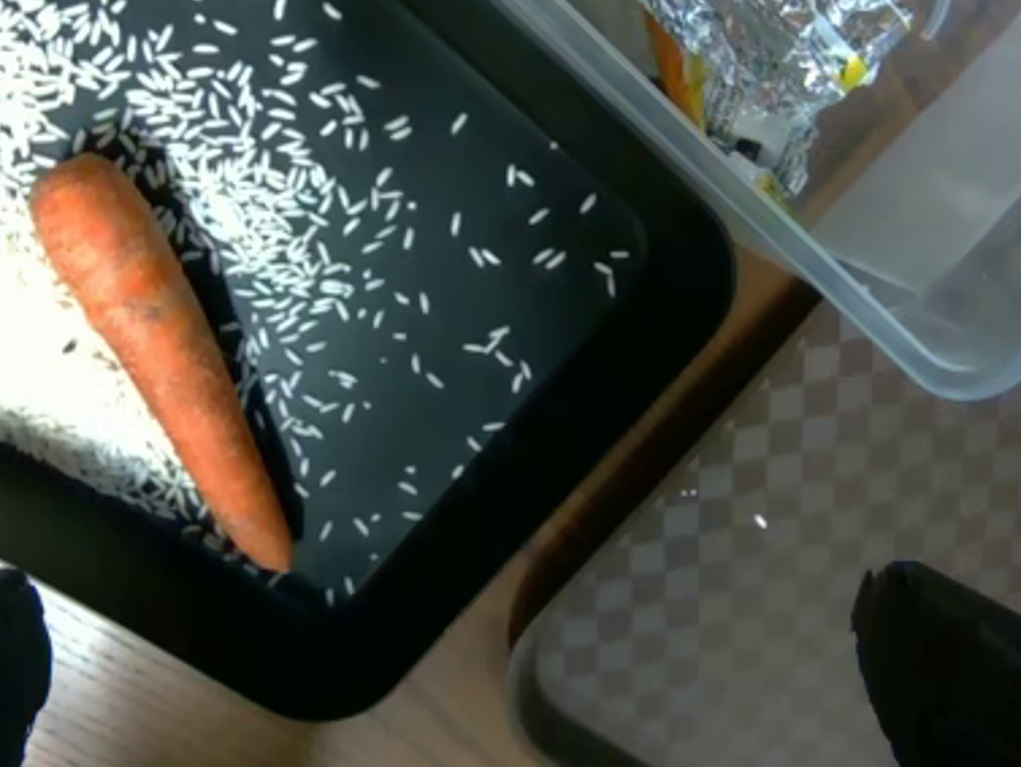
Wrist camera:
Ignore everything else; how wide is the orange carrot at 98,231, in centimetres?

2.4 cm

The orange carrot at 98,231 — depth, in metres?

0.218 m

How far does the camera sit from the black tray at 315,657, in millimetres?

283 mm

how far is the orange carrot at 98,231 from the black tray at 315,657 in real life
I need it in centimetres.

15.3 cm

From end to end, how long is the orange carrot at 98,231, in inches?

5.2 in

